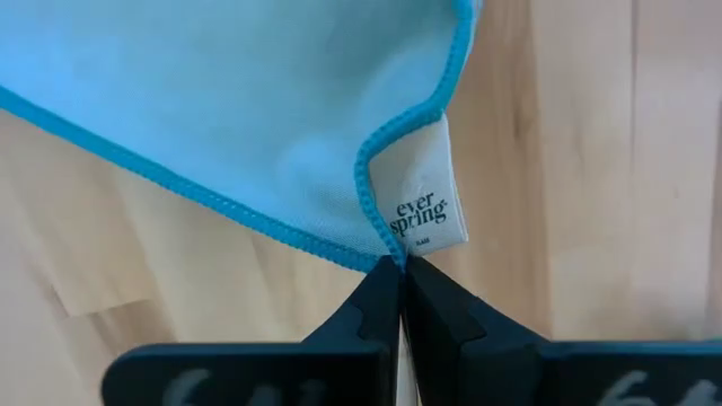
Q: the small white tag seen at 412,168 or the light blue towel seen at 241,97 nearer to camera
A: small white tag
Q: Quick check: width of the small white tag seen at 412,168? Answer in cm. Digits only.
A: 2.4
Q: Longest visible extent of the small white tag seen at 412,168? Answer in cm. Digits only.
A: 3.7
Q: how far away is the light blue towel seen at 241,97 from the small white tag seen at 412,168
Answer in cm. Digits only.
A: 7.3
